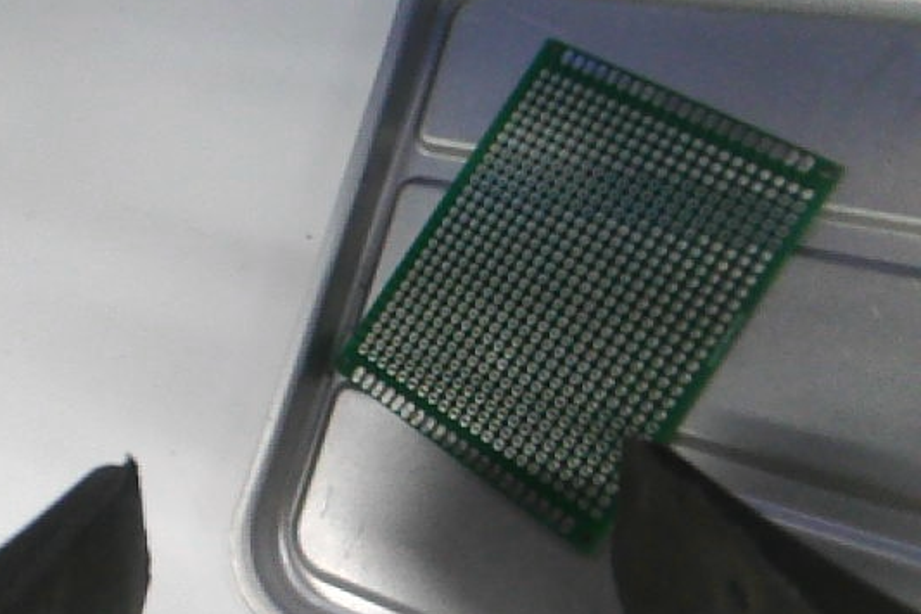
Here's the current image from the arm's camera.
**Question:** Teleop check: in the wrist view, should I jog up or down to line up with the shallow grey ribbed metal tray at x=381, y=556, and how far, in cm? A rough figure will do.
**Answer:** Roughly 4 centimeters down.

**Question:** what depth is the shallow grey ribbed metal tray at x=381, y=556 at
[cm] A rough figure will do.
**Answer:** Its depth is about 16 centimeters.

